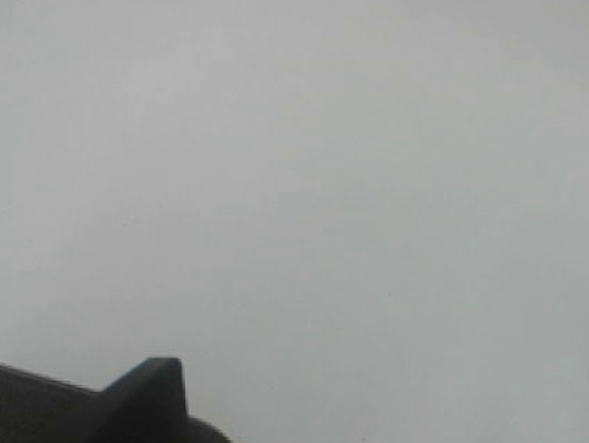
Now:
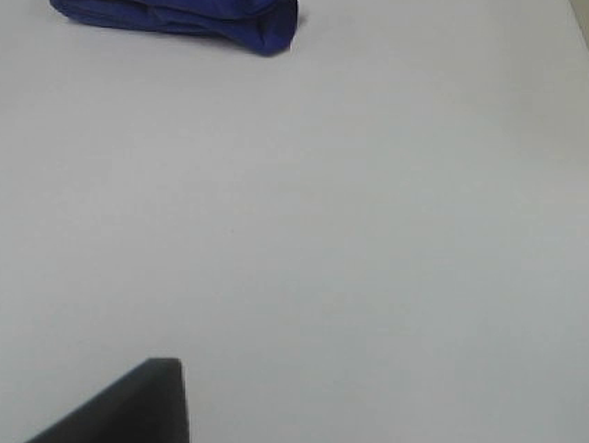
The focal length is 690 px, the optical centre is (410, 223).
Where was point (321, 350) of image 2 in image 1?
[377, 260]
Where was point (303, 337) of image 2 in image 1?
[360, 243]
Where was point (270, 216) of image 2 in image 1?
[336, 110]
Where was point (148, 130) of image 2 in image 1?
[216, 1]
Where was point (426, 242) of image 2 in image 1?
[500, 156]
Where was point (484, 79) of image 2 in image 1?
out of view
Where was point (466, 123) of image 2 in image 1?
[561, 24]
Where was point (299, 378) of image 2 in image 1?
[352, 286]
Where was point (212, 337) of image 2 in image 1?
[268, 232]
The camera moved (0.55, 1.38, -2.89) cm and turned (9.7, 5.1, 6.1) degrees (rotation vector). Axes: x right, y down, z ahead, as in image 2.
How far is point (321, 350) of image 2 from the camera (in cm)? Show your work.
In image 1: (377, 260)
Lens distortion: small
With the camera's turn undone = (377, 260) rotated by (-9.7, -5.1, -6.1) degrees = (324, 387)
Disparity in y = 387 - 350 = 37 px
Pixels from centre = 387 - 223 = 164 px
Depth = (focal length · move down - pixels from centre · move ahead) / disparity = (690 · 1.38 - 164 · (-2.89)) / 37 = (952.2 - (-473.96)) / 37 = 1426.16 / 37 = 38.5 cm
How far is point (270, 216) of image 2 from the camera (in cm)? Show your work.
In image 1: (336, 110)
Lens distortion: small
With the camera's turn undone = (336, 110) rotated by (-9.7, -5.1, -6.1) degrees = (269, 239)
Disparity in y = 239 - 216 = 23 px
Pixels from centre = 239 - 223 = 16 px
Depth = (focal length · move down - pixels from centre · move ahead) / disparity = (690 · 1.38 - 16 · (-2.89)) / 23 = (952.2 - (-46.24)) / 23 = 998.44 / 23 = 43.4 cm
